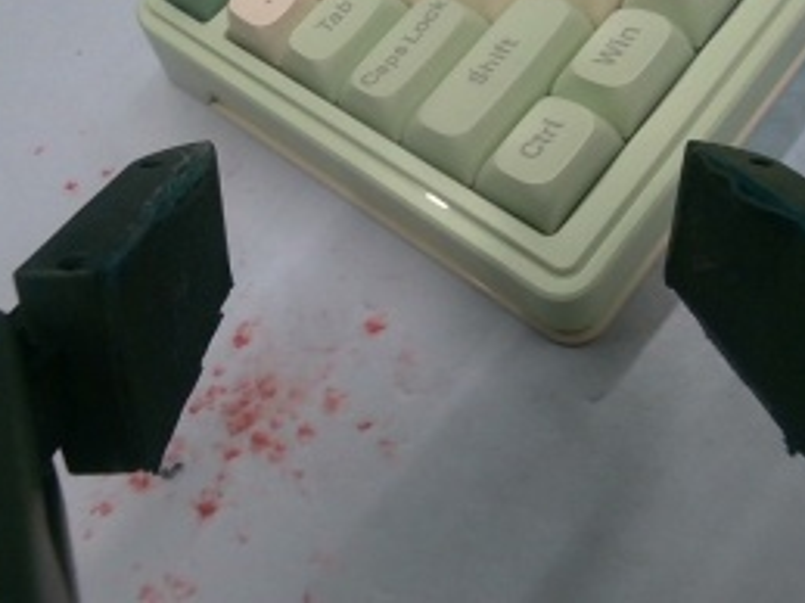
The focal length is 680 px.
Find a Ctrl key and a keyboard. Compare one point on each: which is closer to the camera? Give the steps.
Ctrl key: pixel (557, 150), depth ≈ 11.7 cm
Keyboard: pixel (473, 26), depth ≈ 13.8 cm
Comparison: 11.7 < 13.8
Closer to the camera: Ctrl key
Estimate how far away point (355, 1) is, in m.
0.147
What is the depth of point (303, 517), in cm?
13.1
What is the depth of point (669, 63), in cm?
12.3
